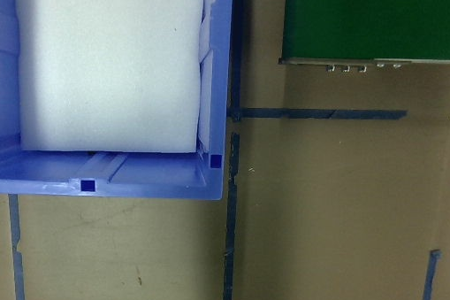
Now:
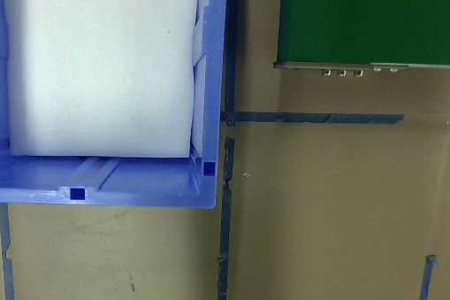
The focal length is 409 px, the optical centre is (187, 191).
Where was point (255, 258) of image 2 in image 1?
[260, 253]
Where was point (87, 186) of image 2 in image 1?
[98, 178]
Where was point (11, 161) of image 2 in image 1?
[22, 156]
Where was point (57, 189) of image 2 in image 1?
[68, 181]
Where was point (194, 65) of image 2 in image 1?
[200, 62]
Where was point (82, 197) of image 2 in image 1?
[92, 189]
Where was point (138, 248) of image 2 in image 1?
[145, 242]
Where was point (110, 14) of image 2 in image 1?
[118, 12]
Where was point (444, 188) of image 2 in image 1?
[447, 183]
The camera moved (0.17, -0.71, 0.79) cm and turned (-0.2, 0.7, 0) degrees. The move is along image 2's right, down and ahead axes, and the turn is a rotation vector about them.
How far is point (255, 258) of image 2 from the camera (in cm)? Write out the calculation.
Match in image 1: (260, 253)
Lens distortion: small
Without the rotation = (260, 253) rotated by (0.2, -0.7, 0) degrees = (255, 251)
Disparity in y = 251 − 258 = -7 px, too small to triangulate
Estimated depth ≈ 46.1 cm
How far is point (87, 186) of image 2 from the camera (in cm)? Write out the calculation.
Match in image 1: (98, 178)
Lens distortion: small
Without the rotation = (98, 178) rotated by (0.2, -0.7, 0) degrees = (93, 177)
Disparity in y = 177 − 186 = -9 px, too small to triangulate
Estimated depth ≈ 30.0 cm
